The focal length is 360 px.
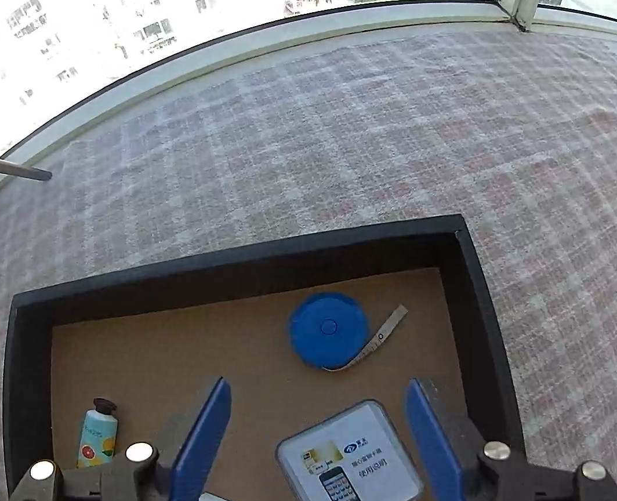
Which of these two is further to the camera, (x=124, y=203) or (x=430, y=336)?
(x=124, y=203)

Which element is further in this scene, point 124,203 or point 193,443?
point 124,203

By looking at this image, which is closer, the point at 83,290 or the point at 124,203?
the point at 83,290

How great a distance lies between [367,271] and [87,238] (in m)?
0.26

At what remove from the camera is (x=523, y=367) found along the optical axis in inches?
8.13

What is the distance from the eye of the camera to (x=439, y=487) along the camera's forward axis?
0.230 feet

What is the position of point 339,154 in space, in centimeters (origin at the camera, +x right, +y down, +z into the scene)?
(2.7, -8.5, 30.7)

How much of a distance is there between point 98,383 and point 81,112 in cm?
34.7

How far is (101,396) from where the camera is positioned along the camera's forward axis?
222 mm

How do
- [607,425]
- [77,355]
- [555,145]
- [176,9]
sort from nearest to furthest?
[607,425] < [77,355] < [555,145] < [176,9]

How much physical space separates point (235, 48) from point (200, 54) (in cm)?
4.4

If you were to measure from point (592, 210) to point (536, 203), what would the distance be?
0.229 feet

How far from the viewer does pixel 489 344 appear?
0.17 meters

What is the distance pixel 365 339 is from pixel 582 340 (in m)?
0.18

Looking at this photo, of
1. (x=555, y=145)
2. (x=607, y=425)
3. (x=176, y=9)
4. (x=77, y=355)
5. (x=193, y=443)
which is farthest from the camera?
(x=176, y=9)

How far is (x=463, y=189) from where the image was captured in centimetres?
28.0

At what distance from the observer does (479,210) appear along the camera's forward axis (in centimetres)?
26.9

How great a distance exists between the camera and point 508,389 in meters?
0.16

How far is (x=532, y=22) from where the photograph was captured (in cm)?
41.8

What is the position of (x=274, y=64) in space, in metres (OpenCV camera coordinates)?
(-0.042, -0.226, 0.389)

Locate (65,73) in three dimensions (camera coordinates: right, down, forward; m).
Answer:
(-0.306, -0.234, 0.335)

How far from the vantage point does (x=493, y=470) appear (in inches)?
2.37

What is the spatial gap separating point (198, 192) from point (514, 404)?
28.7 centimetres
